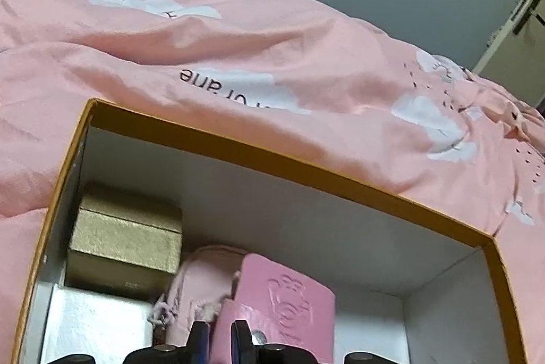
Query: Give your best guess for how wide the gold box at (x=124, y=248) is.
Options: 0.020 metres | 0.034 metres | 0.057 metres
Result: 0.057 metres
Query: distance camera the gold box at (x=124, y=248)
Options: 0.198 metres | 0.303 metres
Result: 0.198 metres
